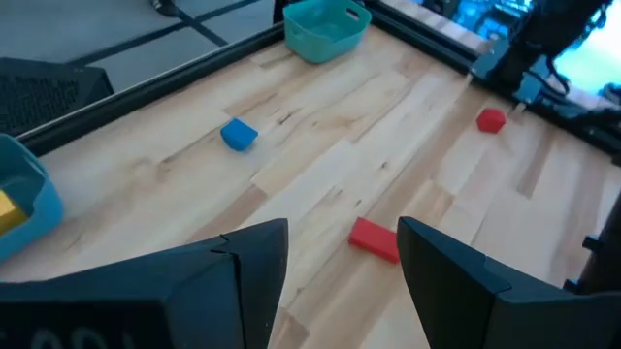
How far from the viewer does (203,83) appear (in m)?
0.48

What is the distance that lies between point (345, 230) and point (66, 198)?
0.31 meters

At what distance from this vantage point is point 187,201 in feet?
1.18

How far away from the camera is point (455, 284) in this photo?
0.228 feet

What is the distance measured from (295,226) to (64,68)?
866mm

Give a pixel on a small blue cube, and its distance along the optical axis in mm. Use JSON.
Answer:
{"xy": [239, 135], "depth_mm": 406}

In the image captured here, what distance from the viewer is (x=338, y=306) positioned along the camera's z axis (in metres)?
0.32

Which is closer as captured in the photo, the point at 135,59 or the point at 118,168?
the point at 118,168

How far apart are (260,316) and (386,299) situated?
11.38 inches

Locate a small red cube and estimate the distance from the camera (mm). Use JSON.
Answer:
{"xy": [490, 120], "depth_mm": 512}

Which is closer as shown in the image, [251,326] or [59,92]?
[251,326]

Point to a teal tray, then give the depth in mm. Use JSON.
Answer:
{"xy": [326, 27], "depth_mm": 622}

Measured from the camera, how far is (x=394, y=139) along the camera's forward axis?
1.571 feet

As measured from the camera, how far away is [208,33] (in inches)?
80.81

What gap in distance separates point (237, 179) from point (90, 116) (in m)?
0.20

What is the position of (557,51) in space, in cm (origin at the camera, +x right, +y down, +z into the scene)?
(40.9, -21.1, 52.2)

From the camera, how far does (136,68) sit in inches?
68.45

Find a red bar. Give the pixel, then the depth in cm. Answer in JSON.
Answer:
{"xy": [375, 240], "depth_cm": 35.6}

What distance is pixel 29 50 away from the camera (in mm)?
1685

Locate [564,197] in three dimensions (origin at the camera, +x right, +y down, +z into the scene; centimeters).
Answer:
(37.5, 2.9, 46.5)

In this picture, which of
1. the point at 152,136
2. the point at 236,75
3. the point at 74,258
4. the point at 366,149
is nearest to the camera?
the point at 74,258
